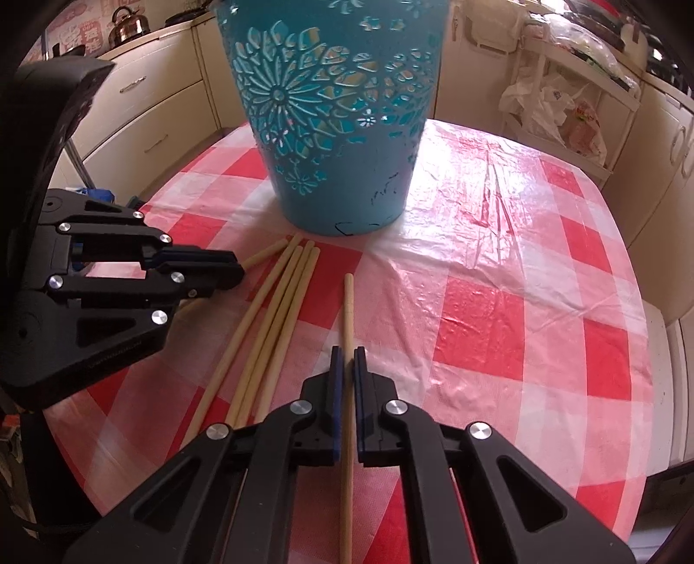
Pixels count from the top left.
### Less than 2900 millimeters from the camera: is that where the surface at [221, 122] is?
yes

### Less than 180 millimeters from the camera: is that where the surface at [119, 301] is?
yes

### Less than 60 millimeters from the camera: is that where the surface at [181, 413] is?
no

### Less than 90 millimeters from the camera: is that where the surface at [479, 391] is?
no

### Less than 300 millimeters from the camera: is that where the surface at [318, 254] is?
yes

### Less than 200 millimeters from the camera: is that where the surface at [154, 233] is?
yes

